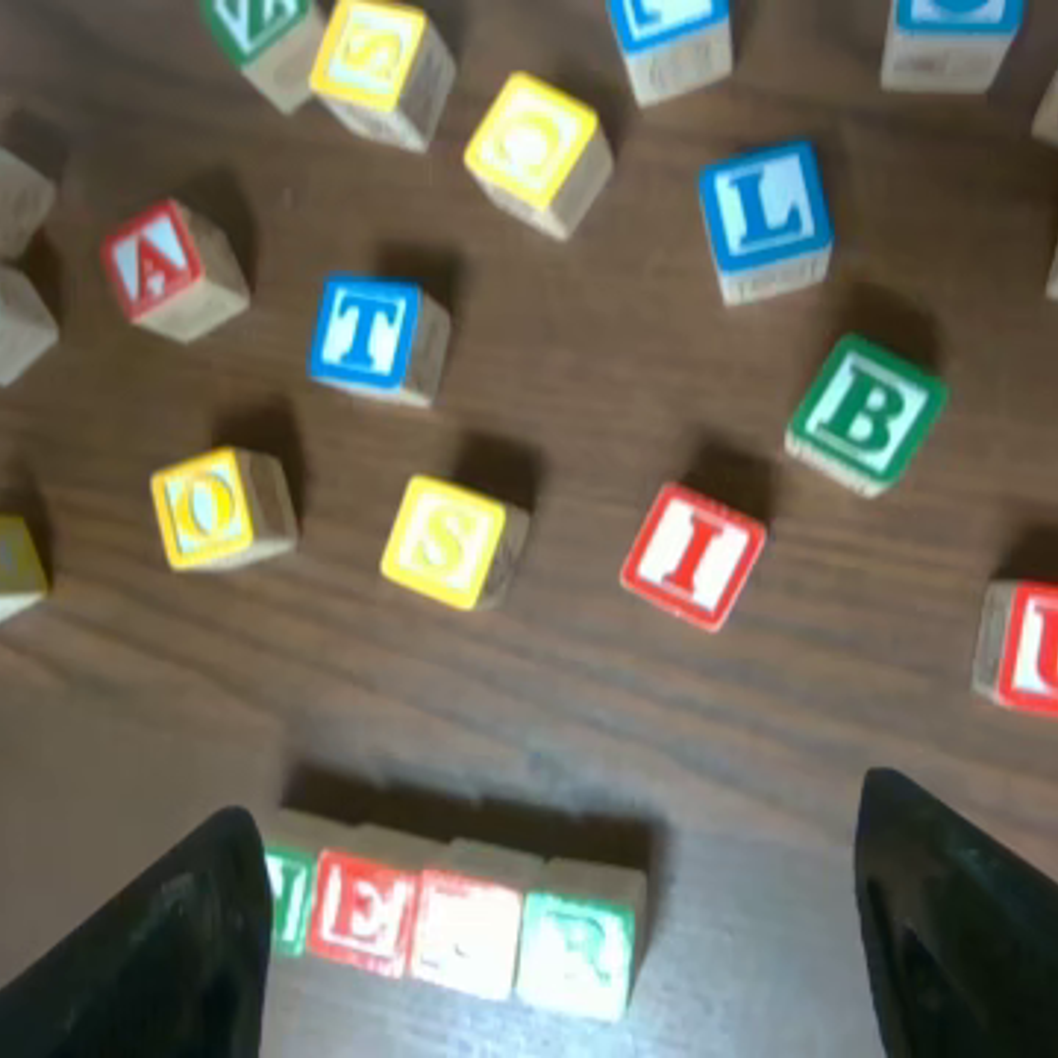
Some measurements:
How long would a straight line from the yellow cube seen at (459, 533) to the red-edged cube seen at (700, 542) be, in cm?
That's roughly 6.6 centimeters.

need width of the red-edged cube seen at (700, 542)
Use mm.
About 30 millimeters, judging by the image.

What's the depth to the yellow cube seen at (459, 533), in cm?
Depth: 26.6 centimeters.

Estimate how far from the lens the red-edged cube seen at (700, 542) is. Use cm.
25.0 centimeters or so.

